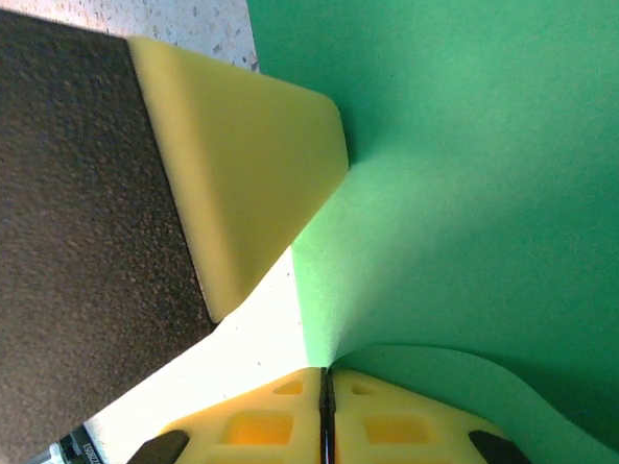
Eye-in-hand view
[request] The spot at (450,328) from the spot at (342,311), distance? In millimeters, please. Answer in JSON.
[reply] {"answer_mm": 26}
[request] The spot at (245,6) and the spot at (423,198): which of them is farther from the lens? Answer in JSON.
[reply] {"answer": "spot at (245,6)"}
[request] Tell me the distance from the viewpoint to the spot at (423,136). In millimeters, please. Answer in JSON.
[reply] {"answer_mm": 67}
